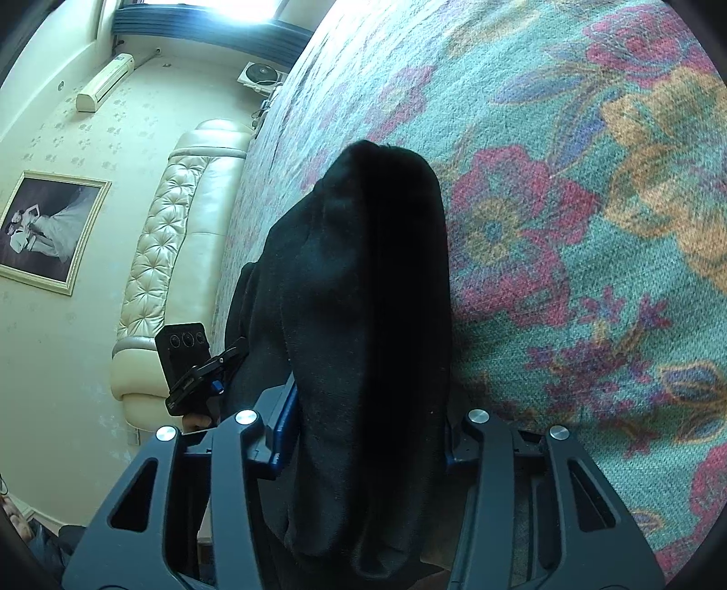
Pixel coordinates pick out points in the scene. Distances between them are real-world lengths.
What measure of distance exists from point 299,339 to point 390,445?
5.2 centimetres

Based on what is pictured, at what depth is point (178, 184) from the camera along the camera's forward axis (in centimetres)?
147.0

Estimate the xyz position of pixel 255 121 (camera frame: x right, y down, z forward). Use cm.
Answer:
(-91.5, -146.5, 189.7)

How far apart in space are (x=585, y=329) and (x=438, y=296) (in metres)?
0.053

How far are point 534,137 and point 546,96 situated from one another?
0.077 feet

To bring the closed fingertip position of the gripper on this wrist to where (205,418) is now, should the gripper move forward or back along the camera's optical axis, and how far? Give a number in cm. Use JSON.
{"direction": "forward", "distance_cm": 16.8}

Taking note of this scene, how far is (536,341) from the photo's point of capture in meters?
0.084

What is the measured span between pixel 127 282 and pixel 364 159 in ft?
5.943

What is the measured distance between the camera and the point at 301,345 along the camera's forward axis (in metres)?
0.100

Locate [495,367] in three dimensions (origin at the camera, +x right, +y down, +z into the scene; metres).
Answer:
(0.052, 0.029, 0.098)

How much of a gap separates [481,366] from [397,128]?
160 millimetres

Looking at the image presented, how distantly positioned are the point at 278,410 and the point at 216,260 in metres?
1.558

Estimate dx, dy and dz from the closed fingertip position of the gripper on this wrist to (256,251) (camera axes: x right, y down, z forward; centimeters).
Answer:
(-21.0, -12.1, 38.1)

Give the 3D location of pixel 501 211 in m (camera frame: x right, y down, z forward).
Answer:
(0.055, -0.033, 0.098)

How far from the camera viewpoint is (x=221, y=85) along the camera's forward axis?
7.089ft

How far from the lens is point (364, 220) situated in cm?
9.3

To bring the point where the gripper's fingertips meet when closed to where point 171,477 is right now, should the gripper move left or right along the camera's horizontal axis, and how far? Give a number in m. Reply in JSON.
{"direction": "left", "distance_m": 0.050}

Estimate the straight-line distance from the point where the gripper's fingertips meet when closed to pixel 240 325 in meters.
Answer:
0.200

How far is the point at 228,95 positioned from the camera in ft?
7.115

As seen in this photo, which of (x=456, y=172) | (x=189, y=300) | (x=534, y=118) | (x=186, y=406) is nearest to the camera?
(x=534, y=118)

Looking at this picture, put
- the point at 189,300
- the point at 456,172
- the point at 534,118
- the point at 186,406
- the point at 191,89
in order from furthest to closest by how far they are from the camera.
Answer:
the point at 191,89 → the point at 189,300 → the point at 186,406 → the point at 456,172 → the point at 534,118

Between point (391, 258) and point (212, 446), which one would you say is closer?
point (212, 446)

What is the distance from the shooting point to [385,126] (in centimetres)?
18.1

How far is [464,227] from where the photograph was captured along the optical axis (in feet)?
0.375

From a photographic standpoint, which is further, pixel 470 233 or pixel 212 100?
pixel 212 100

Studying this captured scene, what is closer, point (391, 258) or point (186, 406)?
point (391, 258)

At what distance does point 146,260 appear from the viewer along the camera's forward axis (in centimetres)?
127.5
